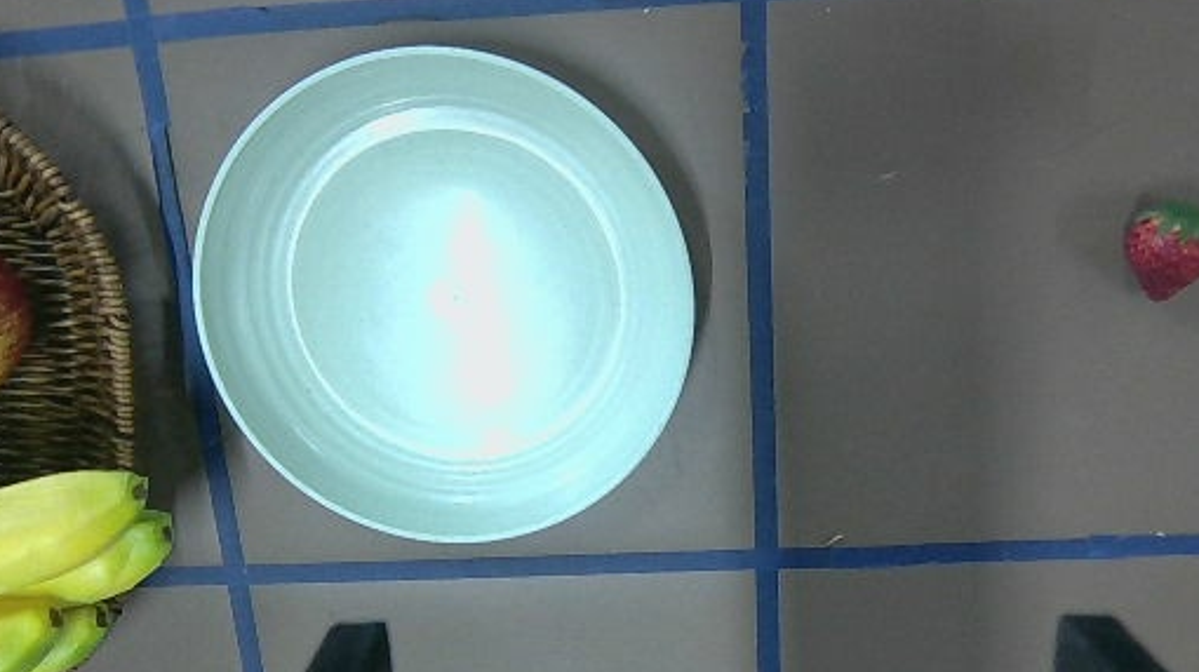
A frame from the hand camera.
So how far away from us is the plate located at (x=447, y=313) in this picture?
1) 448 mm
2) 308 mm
1) 448 mm
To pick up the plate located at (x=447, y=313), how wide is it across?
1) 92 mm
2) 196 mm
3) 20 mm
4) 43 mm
2) 196 mm
